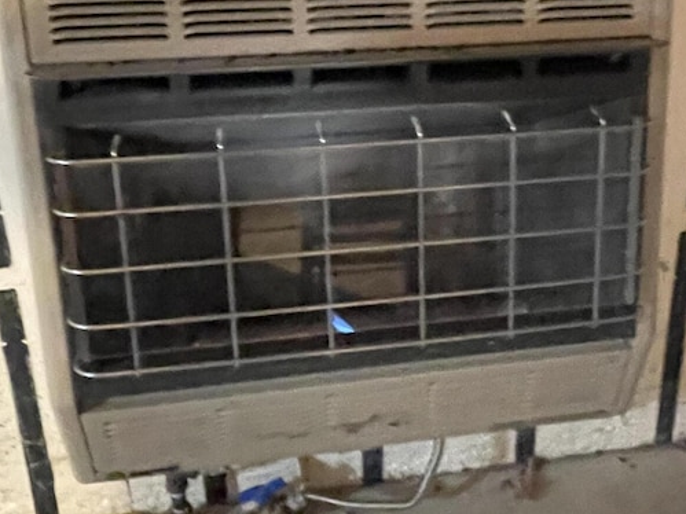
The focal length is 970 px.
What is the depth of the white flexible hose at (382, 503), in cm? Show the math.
Endpoints: (305, 501), (445, 446)
Physical size ≈ 23.3 cm
Size in pixels = √((445 - 305)² + (501 - 446)²) = 150 px
Distance = focal length · physical size / size in pixels = 970 · 23.3 / 150 = 150.7 cm
